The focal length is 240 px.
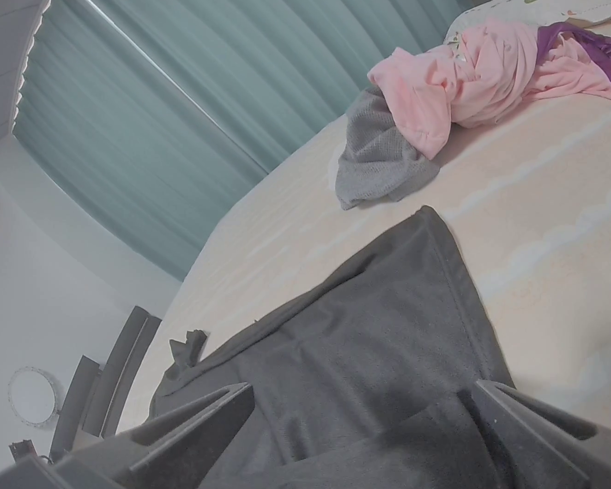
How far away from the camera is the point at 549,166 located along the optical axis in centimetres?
12.3

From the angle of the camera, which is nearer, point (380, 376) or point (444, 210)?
point (380, 376)

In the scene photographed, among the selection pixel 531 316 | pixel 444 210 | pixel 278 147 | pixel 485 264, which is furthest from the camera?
pixel 278 147

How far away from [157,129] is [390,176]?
1846 mm

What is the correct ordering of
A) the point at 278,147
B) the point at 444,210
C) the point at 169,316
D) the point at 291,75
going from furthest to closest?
the point at 278,147, the point at 291,75, the point at 169,316, the point at 444,210

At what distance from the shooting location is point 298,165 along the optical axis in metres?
0.820

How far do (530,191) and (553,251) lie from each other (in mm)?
60

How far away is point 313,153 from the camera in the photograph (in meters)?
0.764

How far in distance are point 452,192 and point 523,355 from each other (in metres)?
0.154

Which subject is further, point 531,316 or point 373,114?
point 373,114

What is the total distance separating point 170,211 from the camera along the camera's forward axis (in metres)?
1.964

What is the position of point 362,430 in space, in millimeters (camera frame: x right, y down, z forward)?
(29, 107, 112)

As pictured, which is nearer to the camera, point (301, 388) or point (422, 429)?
point (422, 429)

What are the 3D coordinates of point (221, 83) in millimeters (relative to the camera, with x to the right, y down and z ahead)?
(-518, -931, 1265)

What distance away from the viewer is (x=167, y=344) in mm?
617

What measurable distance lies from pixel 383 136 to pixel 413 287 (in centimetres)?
17.7

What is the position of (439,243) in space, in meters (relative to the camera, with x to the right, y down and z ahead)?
(0.093, -0.002, 0.150)

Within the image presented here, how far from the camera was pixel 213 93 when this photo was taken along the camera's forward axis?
1.312 m

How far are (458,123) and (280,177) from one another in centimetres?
74.8

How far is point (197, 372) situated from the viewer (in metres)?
0.320

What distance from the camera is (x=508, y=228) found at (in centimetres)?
12.5

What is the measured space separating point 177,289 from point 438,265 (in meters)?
2.784

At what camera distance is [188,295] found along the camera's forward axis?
784mm
